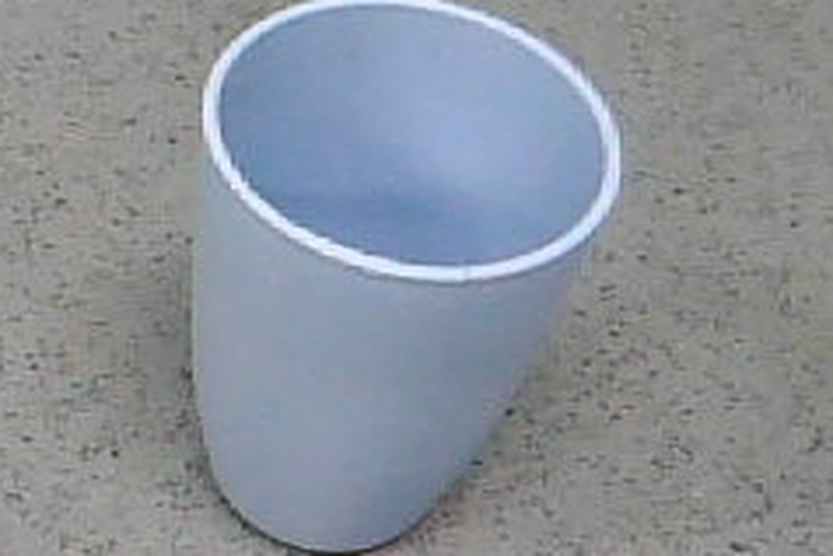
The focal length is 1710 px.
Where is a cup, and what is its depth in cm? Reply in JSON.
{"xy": [411, 162], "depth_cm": 36.7}
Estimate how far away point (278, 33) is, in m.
0.333
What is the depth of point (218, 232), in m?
0.314
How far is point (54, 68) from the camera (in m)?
0.477
